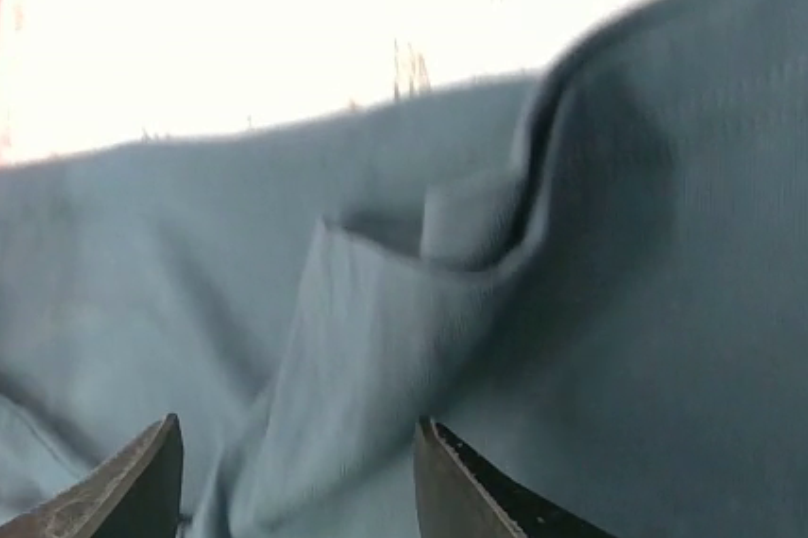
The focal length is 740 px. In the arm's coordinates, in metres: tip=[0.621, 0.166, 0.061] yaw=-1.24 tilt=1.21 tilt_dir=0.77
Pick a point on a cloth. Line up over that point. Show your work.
Cloth: pixel (631, 265)
Where the gripper would land: (390, 437)
Gap right in the picture ≈ 0.052 m
Gap up in the picture ≈ 0.032 m
Picture right, in the arm's axes = (cos(yaw), sin(yaw)) = (cos(-1.24), sin(-1.24)) = (0.325, -0.946)
Picture up, in the arm's axes = (-sin(yaw), cos(yaw)) = (0.946, 0.325)
Move = gap right * picture right + gap up * picture up = 0.052 * (0.325, -0.946) + 0.032 * (0.946, 0.325) = (0.047, -0.039) m
Goal = tip + move = (0.621, 0.166) + (0.047, -0.039) = (0.668, 0.127) m
Distance to move = sqrt(0.047^2 + (-0.039)^2) = 0.061 m
Already lined up (within 0.02 m)? 0.061 >= 0.02, so no
